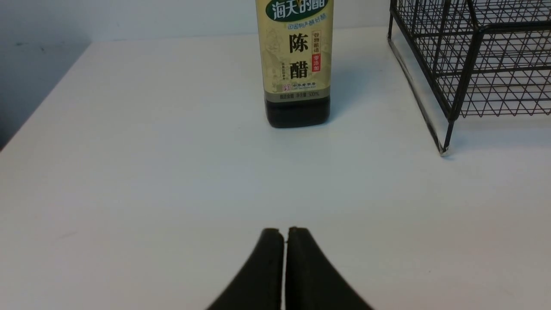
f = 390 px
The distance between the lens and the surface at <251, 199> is 0.323 m.
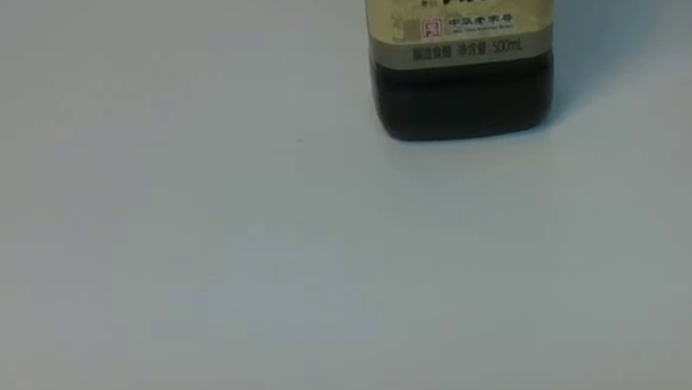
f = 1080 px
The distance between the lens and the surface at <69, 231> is 0.372 m.
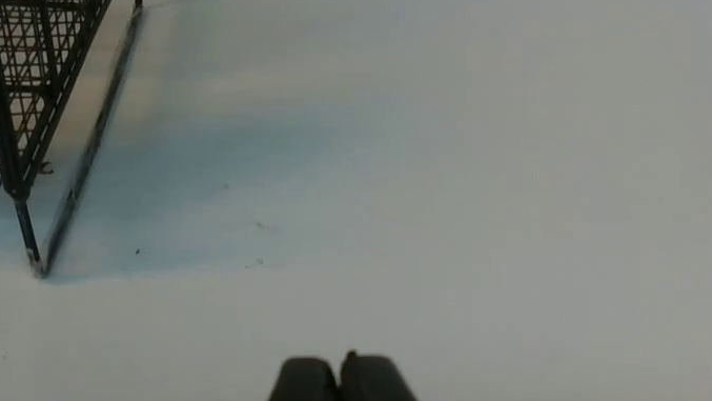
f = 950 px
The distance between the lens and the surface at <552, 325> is 0.336 m.
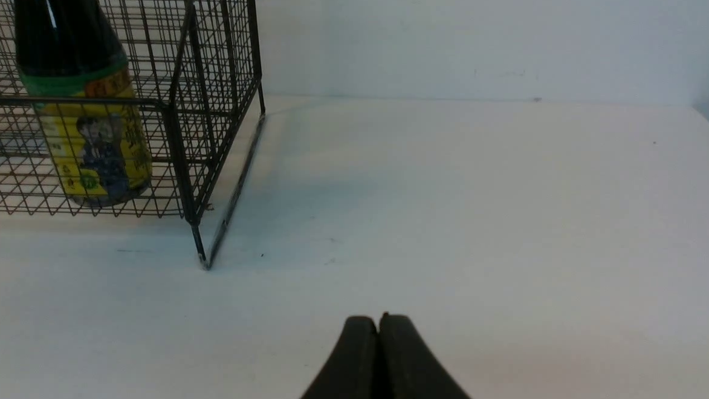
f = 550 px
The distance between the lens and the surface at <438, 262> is 0.355 m.
